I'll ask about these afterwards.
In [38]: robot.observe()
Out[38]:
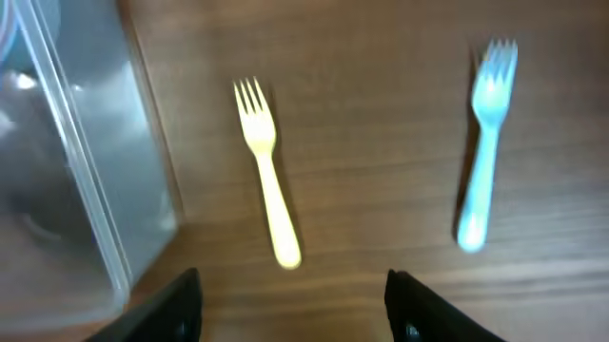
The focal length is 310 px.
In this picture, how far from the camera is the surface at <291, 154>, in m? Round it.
It's about 0.25 m away.
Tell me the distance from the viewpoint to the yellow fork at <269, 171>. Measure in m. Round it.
The camera is 0.25 m from the yellow fork at <269, 171>.
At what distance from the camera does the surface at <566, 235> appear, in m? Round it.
I'd say 0.25 m.
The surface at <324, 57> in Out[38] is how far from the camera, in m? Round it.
I'd say 0.23 m.
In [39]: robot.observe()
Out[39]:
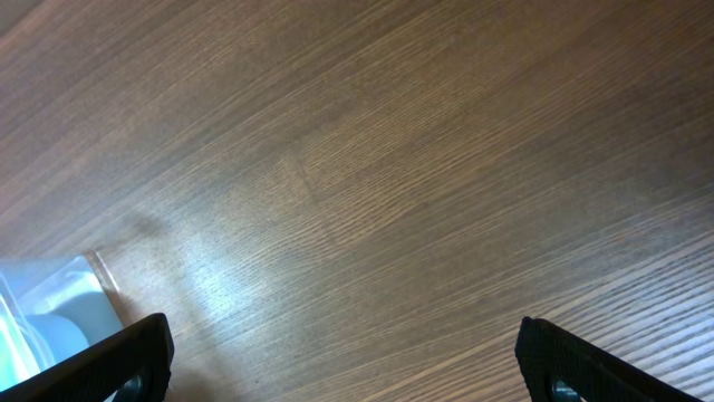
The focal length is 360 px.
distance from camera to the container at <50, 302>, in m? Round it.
Depth: 0.37 m.
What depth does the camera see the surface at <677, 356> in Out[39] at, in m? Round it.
Estimated at 0.26 m.
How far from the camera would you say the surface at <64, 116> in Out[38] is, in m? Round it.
That's 0.16 m.
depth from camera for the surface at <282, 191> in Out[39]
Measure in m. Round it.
About 0.33 m.
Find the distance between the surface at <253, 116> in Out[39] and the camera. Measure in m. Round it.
I'd estimate 0.33 m.
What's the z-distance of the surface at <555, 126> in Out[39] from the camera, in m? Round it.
Roughly 0.28 m from the viewpoint.
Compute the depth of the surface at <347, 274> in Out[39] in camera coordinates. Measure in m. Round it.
Approximately 0.31 m.
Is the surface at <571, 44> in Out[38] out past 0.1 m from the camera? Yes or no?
Yes.
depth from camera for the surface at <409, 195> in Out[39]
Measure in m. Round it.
About 0.30 m.
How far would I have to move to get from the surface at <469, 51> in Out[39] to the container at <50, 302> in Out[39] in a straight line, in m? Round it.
Best guess: 0.47 m.
